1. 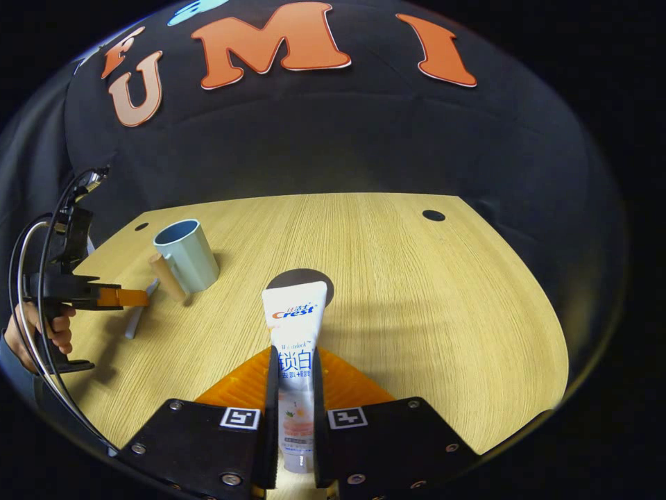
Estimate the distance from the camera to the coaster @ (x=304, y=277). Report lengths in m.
Relative to the camera, the coaster @ (x=304, y=277) sits at a depth of 0.289 m.
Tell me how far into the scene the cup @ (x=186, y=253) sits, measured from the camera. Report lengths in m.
The cup @ (x=186, y=253) is at a depth of 0.234 m.
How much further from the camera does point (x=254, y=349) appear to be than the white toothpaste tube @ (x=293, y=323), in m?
Taking the white toothpaste tube @ (x=293, y=323) as the reference, point (x=254, y=349) is farther away by 0.054 m.
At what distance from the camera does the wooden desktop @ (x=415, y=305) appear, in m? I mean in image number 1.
From the lens, the wooden desktop @ (x=415, y=305) is about 0.243 m away.
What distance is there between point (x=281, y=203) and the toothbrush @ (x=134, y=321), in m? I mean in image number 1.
A string stretched from point (x=281, y=203) to the toothbrush @ (x=134, y=321) would measure 0.413 m.
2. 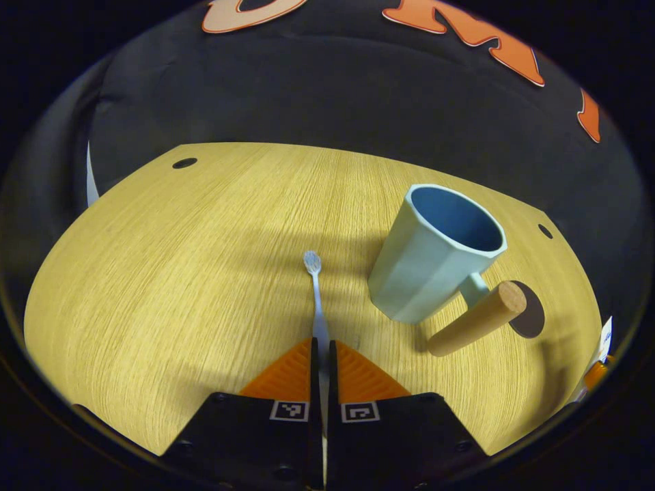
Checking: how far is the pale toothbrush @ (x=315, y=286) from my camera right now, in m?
The pale toothbrush @ (x=315, y=286) appears at a camera distance of 0.190 m.
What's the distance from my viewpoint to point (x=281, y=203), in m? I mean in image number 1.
Relative to the camera, point (x=281, y=203) sits at a depth of 0.503 m.
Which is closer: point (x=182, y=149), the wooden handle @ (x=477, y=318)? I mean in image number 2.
Weighing point (x=182, y=149) against the wooden handle @ (x=477, y=318) for camera distance, the nearer is the wooden handle @ (x=477, y=318).
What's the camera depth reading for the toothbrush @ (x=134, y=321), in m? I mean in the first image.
Measured from the camera, the toothbrush @ (x=134, y=321) is 0.199 m away.
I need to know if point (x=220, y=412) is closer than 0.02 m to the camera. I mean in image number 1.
no
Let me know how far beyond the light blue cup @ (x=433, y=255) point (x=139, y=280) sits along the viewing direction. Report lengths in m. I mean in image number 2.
The difference in camera distance, point (x=139, y=280) minus the light blue cup @ (x=433, y=255), is 0.048 m.
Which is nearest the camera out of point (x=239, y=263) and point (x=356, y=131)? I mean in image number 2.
Comparing how far point (x=239, y=263) and point (x=356, y=131) are from the camera, the nearer is point (x=239, y=263).
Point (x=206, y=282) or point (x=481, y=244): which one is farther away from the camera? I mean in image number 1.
Of point (x=206, y=282) and point (x=481, y=244), the one farther from the camera is point (x=481, y=244).
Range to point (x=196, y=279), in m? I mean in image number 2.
The estimated depth of point (x=196, y=279) from the camera is 0.182 m.
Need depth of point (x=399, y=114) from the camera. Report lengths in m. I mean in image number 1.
The camera sees point (x=399, y=114) at a depth of 0.375 m.
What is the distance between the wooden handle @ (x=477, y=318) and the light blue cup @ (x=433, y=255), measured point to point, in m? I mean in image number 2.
The distance from the wooden handle @ (x=477, y=318) to the light blue cup @ (x=433, y=255) is 0.053 m.
